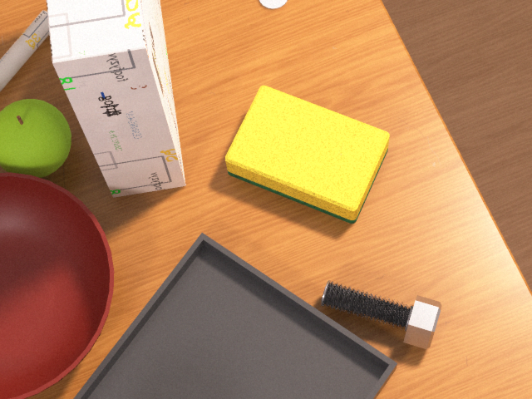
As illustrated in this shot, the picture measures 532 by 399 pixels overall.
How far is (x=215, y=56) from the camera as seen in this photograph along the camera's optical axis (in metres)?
0.93

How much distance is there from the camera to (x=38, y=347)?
84.6 centimetres

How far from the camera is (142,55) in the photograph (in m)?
0.70

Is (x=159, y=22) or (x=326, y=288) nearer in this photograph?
(x=326, y=288)

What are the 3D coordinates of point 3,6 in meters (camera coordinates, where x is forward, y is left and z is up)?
(0.958, 0.213, 0.157)

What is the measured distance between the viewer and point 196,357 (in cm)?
83.9

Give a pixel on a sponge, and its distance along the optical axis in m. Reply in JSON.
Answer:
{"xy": [307, 154], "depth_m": 0.865}

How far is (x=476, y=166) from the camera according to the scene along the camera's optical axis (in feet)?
6.08

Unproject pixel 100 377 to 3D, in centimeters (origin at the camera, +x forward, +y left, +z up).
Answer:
(83.0, 11.7, -12.5)

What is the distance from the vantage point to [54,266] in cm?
86.8

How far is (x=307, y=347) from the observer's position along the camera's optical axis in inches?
32.98

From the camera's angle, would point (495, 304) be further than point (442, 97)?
No

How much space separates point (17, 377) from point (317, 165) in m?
0.26

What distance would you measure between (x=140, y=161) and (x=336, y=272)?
16.3cm

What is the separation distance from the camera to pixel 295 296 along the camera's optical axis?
0.84m

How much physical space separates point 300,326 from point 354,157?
12.9 cm

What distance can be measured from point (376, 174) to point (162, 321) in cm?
19.2

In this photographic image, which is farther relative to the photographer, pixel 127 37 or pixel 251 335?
pixel 251 335
